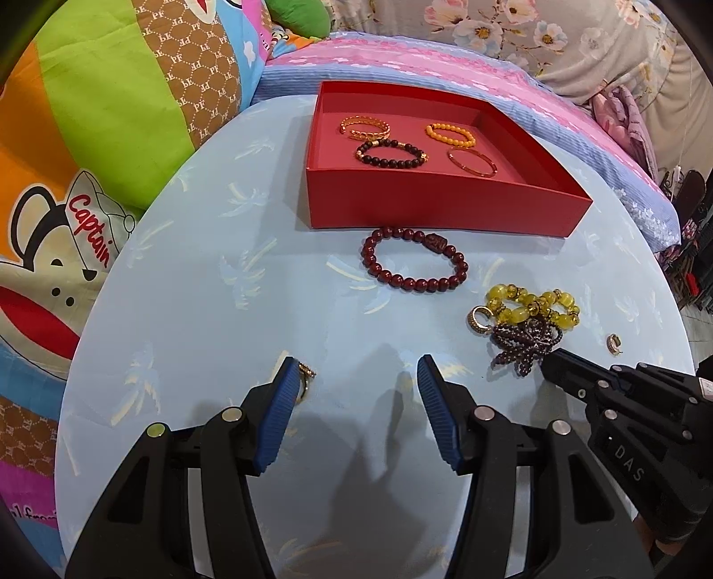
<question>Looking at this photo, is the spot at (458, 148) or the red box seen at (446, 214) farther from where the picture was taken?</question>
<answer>the spot at (458, 148)</answer>
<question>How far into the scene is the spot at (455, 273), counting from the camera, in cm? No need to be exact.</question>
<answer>18 centimetres</answer>
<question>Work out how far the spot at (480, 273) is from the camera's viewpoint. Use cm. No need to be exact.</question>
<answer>18 centimetres</answer>
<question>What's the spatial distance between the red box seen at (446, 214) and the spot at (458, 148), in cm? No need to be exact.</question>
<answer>16 centimetres</answer>
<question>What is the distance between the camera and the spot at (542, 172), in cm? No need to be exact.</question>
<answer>22 centimetres</answer>
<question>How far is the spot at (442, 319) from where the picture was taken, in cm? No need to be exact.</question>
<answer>16 centimetres</answer>
